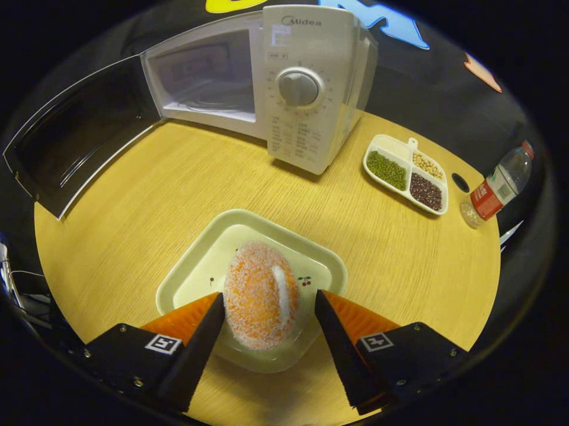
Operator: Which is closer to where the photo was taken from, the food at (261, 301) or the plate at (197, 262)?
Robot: The food
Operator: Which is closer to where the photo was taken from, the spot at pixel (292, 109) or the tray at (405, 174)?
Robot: The spot at pixel (292, 109)
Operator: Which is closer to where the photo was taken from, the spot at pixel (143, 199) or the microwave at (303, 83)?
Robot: The microwave at (303, 83)
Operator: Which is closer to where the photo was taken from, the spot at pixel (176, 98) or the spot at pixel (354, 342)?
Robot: The spot at pixel (354, 342)
